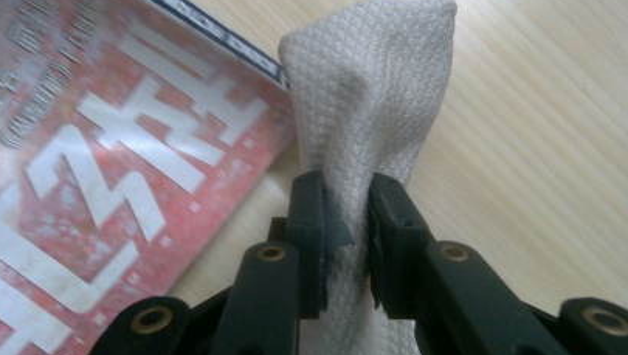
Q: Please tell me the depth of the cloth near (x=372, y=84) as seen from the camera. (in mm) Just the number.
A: 89
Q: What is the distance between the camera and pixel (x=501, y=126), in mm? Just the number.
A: 148
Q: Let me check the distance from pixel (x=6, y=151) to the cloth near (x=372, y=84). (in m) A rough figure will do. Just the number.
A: 0.11
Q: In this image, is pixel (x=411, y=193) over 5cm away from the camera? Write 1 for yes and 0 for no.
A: 1
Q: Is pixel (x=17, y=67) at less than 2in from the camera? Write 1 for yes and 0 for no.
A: 0
